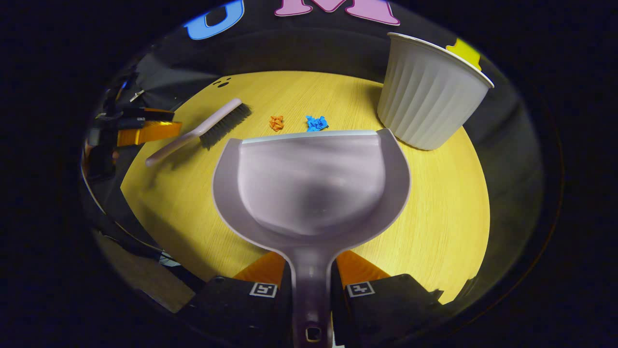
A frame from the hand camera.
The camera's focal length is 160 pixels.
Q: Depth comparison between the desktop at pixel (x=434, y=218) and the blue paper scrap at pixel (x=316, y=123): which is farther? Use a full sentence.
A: Between the blue paper scrap at pixel (x=316, y=123) and the desktop at pixel (x=434, y=218), the one that lies farther from the camera is the blue paper scrap.
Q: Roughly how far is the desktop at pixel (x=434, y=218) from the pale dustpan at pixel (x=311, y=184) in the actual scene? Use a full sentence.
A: The pale dustpan at pixel (x=311, y=184) lies at a distance from the desktop at pixel (x=434, y=218) of about 20.8 cm.
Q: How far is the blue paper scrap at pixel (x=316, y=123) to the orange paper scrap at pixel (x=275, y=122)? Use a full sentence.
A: The distance separating the blue paper scrap at pixel (x=316, y=123) and the orange paper scrap at pixel (x=275, y=122) is roughly 7.9 cm.
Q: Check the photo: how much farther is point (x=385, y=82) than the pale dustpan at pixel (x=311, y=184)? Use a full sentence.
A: Along the depth axis, point (x=385, y=82) lies beyond the pale dustpan at pixel (x=311, y=184) by 3.4 cm.
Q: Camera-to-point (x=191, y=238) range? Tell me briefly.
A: The range from the camera to point (x=191, y=238) is 18.3 cm.
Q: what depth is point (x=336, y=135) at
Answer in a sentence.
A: The distance from the camera to point (x=336, y=135) comes out to 19.0 cm.
